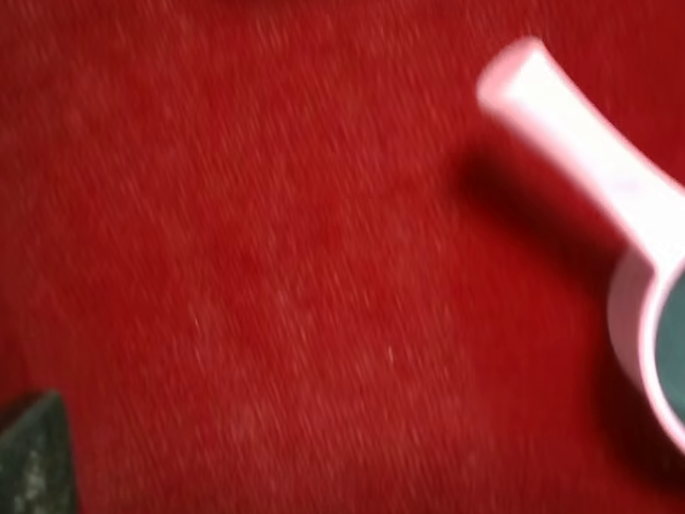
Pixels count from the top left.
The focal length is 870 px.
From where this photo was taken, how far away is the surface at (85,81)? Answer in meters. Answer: I'd say 0.288 meters.
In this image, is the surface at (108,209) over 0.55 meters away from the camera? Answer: nope
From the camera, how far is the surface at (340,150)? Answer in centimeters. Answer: Depth: 28.9 centimeters.
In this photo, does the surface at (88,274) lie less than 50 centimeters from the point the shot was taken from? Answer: yep
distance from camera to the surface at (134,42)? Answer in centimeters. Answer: 28.6 centimeters from the camera.
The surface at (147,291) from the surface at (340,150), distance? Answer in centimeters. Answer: Roughly 8.0 centimeters in a straight line.
